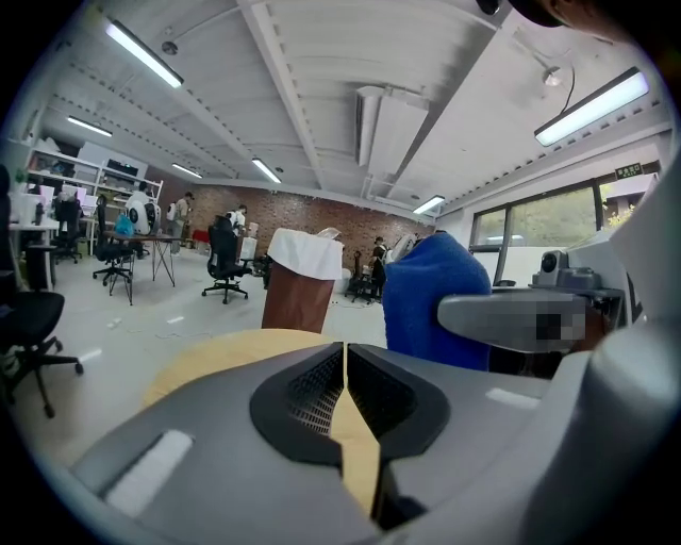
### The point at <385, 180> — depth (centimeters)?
310.9 cm.

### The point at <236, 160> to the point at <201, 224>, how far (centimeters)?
About 256.8 cm, straight-line.

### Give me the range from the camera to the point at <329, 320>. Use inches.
86.7 in, roughly.

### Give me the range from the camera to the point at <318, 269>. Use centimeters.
Its depth is about 89.4 cm.

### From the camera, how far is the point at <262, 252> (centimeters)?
425.2 cm or so.

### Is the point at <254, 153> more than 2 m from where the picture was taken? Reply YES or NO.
YES

